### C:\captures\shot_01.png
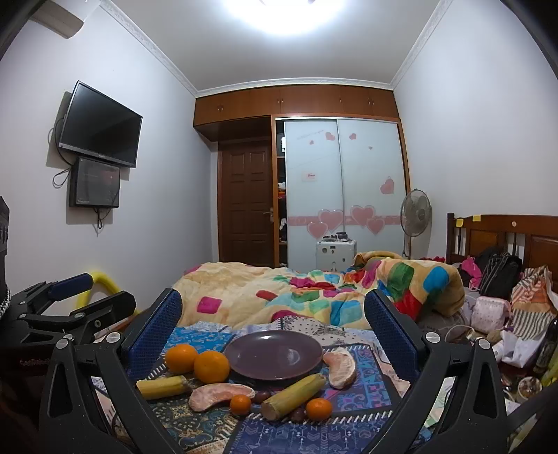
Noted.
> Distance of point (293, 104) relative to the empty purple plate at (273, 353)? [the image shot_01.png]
2.52 m
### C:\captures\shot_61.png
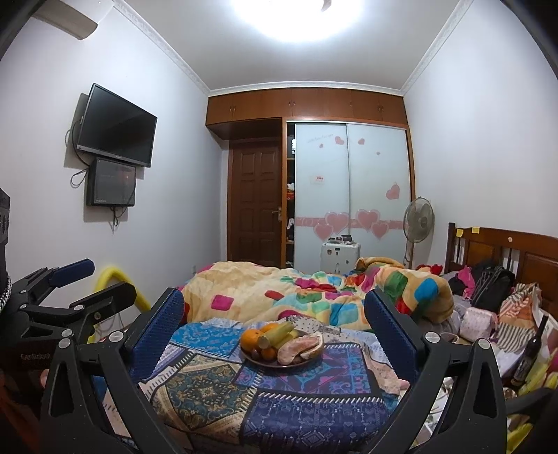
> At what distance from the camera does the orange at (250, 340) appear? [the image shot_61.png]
0.45 m
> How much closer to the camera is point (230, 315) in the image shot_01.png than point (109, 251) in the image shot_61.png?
0.44 m
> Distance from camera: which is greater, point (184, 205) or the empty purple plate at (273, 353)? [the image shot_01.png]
Point (184, 205)
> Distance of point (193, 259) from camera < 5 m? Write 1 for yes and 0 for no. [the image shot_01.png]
1
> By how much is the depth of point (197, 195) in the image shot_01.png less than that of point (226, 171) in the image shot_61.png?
0.49 m
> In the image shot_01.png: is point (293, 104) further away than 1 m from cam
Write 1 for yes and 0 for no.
1
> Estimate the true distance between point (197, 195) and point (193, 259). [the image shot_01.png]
0.82 m
